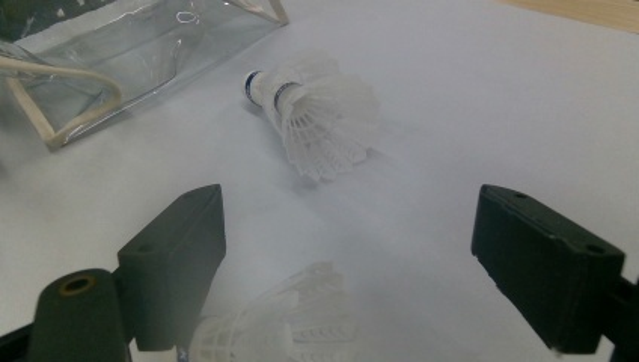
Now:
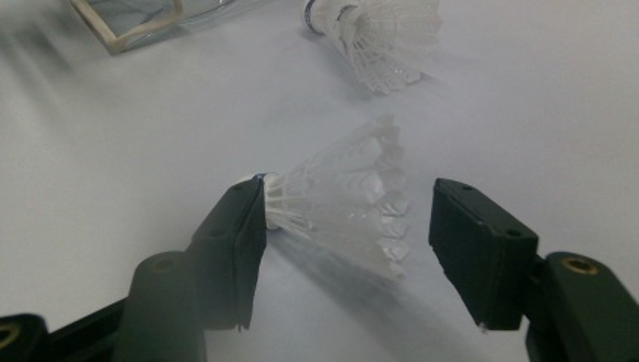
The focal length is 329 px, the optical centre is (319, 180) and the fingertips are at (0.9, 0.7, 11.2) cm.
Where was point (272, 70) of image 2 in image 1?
[214, 156]
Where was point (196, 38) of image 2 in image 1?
[139, 121]
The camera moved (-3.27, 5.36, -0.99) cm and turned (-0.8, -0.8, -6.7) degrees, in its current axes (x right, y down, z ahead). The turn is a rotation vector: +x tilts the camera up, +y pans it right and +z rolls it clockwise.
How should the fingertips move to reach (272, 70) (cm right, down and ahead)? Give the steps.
Same point in image 1: (214, 156)
Lens distortion: small
With the camera's turn undone = (214, 156) rotated by (0.8, 0.8, 6.7) degrees = (223, 140)
Shift in y = 140 - 70 = 70 px
Pixels from centre = 140 - 180 = -40 px
Depth = (focal length · move down - pixels from centre · move ahead) / shift = (329 · 5.36 - (-40) · (-0.99)) / 70 = (1763.44 - 39.6) / 70 = 1723.84 / 70 = 24.6 cm
Right of the camera = (x - centre x) · depth / focal length = (272 - 319) · 24.6 / 329 = -3.5 cm
Down from the camera = (y - centre y) · depth / focal length = (70 - 180) · 24.6 / 329 = -8.2 cm
From the fingertips = (right, down, depth) - fingertips = (-3.5, -8.2, 24.6) - (0.9, 0.7, 11.2) = (-4.4, -8.9, 13.4) cm
Between the fingers? no
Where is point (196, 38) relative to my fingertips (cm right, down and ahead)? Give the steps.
Same point in image 1: (139, 121)
Lens distortion: small
With the camera's turn undone = (139, 121) rotated by (0.8, 0.8, 6.7) degrees = (153, 96)
Shift in y = 96 - 38 = 58 px
Pixels from centre = 96 - 180 = -84 px
Depth = (focal length · move down - pixels from centre · move ahead) / shift = (329 · 5.36 - (-84) · (-0.99)) / 58 = (1763.44 - 83.16) / 58 = 1680.28 / 58 = 29.0 cm
Right of the camera = (x - centre x) · depth / focal length = (196 - 319) · 29.0 / 329 = -10.8 cm
Down from the camera = (y - centre y) · depth / focal length = (38 - 180) · 29.0 / 329 = -12.5 cm
From the fingertips = (right, down, depth) - fingertips = (-10.8, -12.5, 29.0) - (0.9, 0.7, 11.2) = (-11.7, -13.2, 17.8) cm
Between the fingers? no
